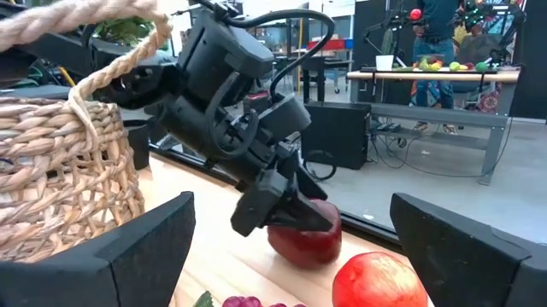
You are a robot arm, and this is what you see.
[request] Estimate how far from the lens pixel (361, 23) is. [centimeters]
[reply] About 337.9 cm from the camera.
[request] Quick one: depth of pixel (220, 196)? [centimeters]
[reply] The depth is 49.2 cm.
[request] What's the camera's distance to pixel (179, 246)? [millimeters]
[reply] Close to 89 mm.
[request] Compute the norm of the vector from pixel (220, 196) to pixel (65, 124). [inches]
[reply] Straight line: 12.4 in.
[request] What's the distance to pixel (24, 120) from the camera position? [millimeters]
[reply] About 180 mm from the camera.
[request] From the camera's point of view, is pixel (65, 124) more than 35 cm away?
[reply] No
